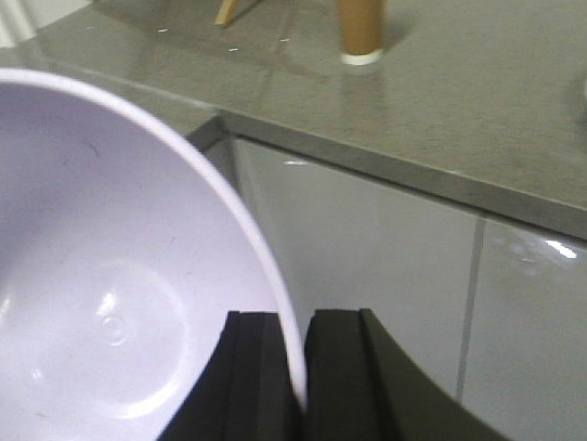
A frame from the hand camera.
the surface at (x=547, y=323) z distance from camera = 687 mm
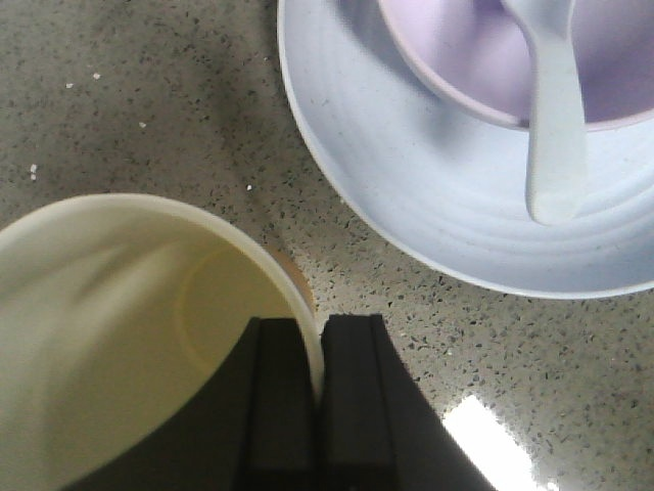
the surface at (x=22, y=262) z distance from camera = 113 mm
